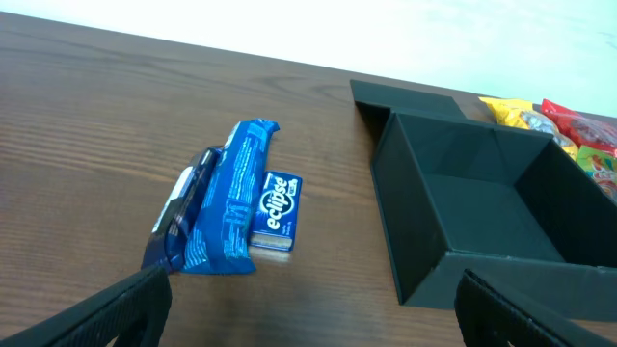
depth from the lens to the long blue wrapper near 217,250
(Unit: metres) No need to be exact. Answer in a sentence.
The long blue wrapper near 217,250 is at a depth of 0.23 metres.
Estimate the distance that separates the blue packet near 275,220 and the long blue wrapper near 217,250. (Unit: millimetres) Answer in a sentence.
The straight-line distance between the blue packet near 275,220 and the long blue wrapper near 217,250 is 58 millimetres.
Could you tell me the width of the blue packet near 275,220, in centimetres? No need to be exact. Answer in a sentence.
The physical width of the blue packet near 275,220 comes out to 4 centimetres.
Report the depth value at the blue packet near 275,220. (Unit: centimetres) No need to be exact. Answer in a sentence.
The blue packet near 275,220 sits 27 centimetres from the camera.
